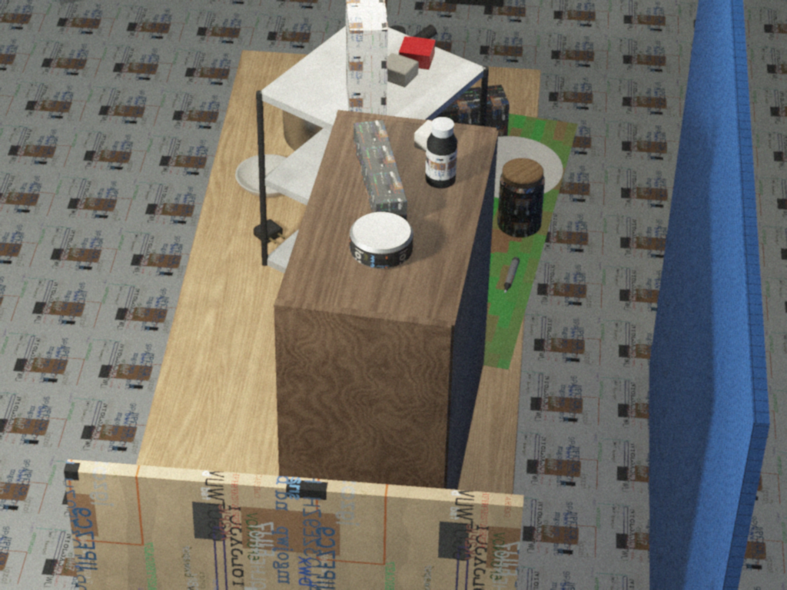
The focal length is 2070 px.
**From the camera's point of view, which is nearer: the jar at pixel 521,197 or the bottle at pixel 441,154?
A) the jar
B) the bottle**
B) the bottle

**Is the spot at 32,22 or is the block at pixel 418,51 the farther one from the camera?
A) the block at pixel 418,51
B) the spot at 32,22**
B) the spot at 32,22

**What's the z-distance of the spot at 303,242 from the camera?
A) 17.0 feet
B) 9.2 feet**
B) 9.2 feet

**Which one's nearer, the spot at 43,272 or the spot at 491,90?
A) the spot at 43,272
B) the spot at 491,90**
B) the spot at 491,90

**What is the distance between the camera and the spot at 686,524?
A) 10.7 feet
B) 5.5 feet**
A) 10.7 feet

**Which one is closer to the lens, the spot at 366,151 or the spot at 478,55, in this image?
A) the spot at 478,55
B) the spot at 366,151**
B) the spot at 366,151

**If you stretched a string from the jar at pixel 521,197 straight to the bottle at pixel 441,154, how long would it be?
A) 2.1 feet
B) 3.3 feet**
A) 2.1 feet

